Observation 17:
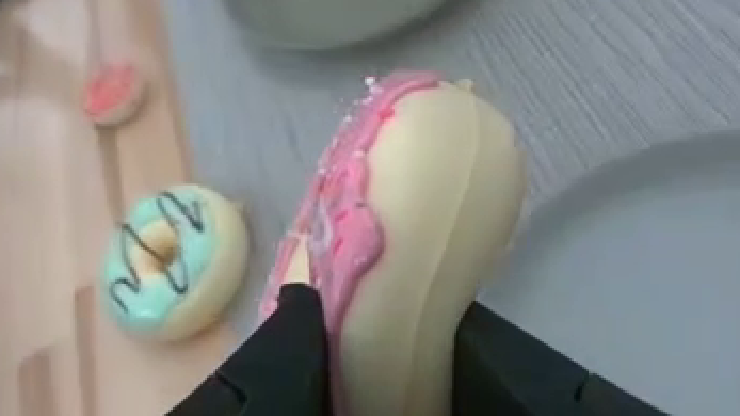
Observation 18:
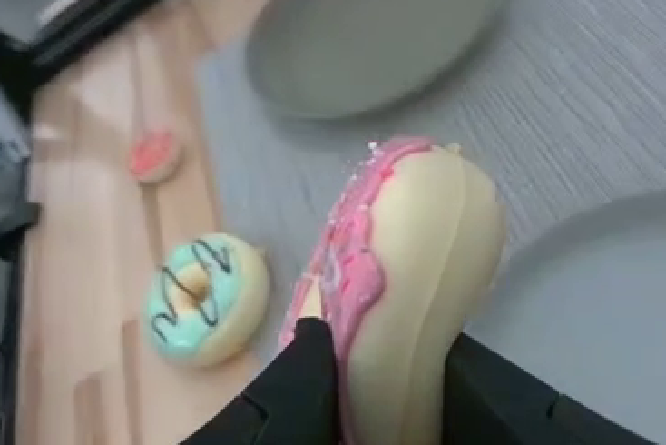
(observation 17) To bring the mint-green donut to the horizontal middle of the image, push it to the right.
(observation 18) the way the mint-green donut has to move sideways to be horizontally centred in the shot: right.
